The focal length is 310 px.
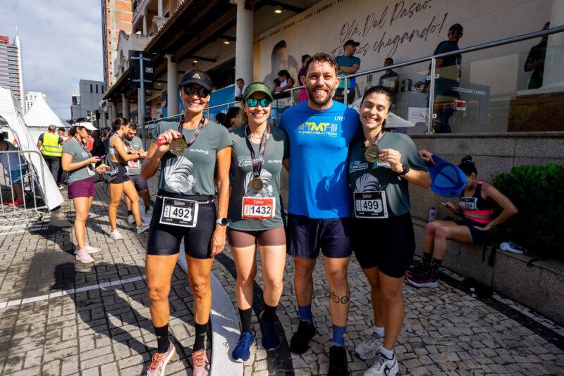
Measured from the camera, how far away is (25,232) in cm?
622

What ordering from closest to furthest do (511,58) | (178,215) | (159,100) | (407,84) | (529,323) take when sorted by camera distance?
(178,215), (529,323), (511,58), (407,84), (159,100)

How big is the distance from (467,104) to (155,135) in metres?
4.29

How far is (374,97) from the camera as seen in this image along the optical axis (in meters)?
2.29

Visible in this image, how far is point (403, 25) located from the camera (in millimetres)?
8547

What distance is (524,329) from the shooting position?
3.00 metres

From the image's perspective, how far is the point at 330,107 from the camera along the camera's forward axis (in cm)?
250

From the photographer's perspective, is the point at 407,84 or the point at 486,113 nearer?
the point at 486,113

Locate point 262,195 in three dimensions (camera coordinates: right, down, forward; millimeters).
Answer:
(-152, 58, 2463)

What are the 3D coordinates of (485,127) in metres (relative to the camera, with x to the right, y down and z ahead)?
(2.78, -0.83, 4.29)

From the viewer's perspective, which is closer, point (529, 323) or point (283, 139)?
point (283, 139)

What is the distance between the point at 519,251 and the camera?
3.55 m

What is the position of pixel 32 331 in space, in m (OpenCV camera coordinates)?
(-2.36, 1.35, 2.96)

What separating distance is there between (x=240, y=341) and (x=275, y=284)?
22.1 inches

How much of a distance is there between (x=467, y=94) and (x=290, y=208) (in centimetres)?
357

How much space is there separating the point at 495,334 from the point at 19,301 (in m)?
4.99

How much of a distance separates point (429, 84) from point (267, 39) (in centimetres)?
1123

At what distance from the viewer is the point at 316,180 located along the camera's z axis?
243cm

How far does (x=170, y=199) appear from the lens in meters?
2.30

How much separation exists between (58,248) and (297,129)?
5.02 metres

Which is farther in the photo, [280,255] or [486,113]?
[486,113]

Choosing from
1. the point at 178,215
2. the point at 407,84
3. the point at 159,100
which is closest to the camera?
the point at 178,215

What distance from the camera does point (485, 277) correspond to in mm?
3859
